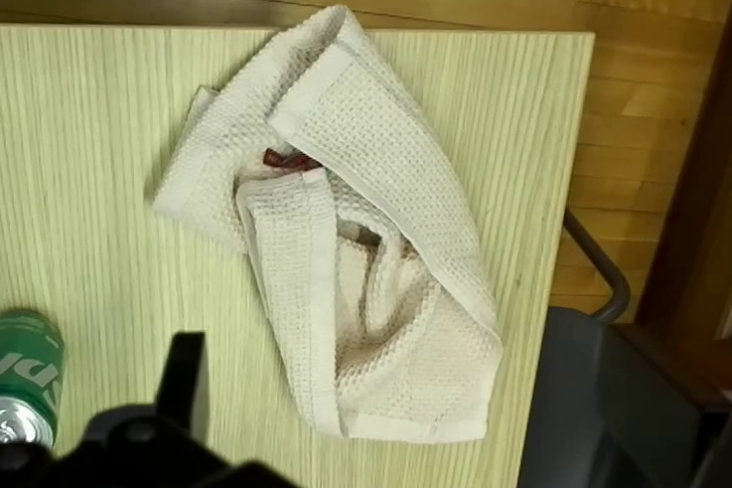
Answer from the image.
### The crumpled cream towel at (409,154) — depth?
Somewhere near 46.3 centimeters.

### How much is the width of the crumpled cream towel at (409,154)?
Maybe 15.6 centimeters.

